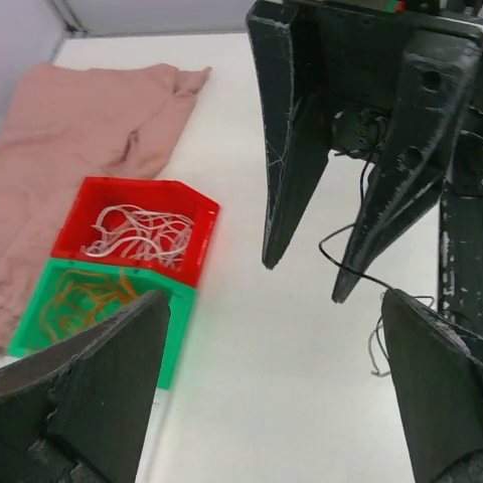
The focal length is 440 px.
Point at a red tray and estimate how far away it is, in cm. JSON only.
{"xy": [158, 195], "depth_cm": 56.9}
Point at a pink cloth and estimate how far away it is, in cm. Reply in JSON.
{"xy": [96, 120], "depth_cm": 70.9}
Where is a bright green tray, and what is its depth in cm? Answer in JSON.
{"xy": [31, 339], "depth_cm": 49.4}
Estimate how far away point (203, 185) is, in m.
0.632
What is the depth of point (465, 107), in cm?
16.4
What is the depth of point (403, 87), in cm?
15.3
